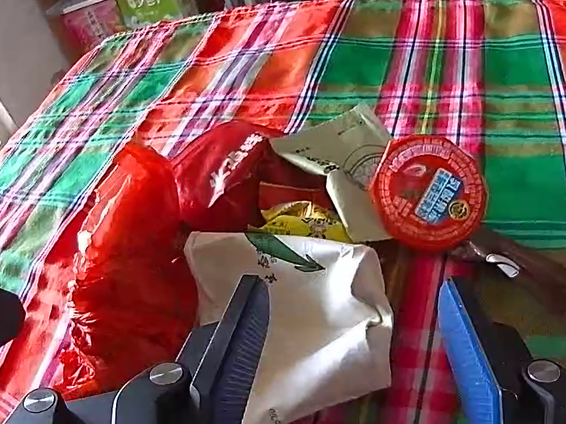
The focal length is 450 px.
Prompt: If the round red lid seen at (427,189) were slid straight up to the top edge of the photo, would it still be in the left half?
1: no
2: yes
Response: 1: no

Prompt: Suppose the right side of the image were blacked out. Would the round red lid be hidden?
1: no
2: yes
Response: 2: yes

